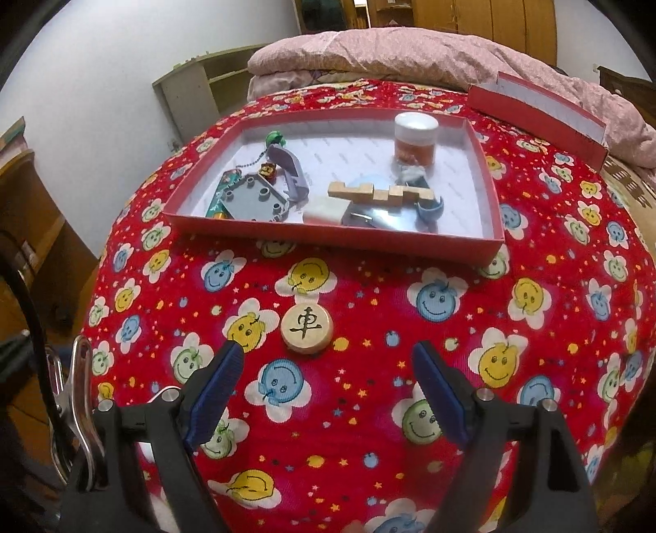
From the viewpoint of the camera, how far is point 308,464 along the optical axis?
0.367 ft

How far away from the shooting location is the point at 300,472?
10.9 cm

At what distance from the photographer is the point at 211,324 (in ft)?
0.549

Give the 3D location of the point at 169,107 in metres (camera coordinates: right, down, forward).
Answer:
(-0.989, -1.045, 1.078)

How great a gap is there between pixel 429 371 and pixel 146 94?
5.662 ft

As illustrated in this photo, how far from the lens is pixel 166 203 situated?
7.93 inches

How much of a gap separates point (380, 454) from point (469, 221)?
0.174 meters

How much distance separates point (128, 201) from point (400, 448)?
0.476 metres

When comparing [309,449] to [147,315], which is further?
[147,315]

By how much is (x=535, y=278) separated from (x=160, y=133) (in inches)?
68.63

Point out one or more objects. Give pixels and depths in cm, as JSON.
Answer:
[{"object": "red smiley blanket", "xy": [369, 328], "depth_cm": 14.9}]

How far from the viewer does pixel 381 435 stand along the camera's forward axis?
0.116 m

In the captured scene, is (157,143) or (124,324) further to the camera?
(157,143)

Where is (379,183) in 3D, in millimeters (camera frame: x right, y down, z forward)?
(45, -80, 207)

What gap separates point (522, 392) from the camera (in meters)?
0.105

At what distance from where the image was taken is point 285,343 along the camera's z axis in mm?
152

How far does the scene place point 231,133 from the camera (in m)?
0.267

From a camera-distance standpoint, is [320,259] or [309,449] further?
[320,259]
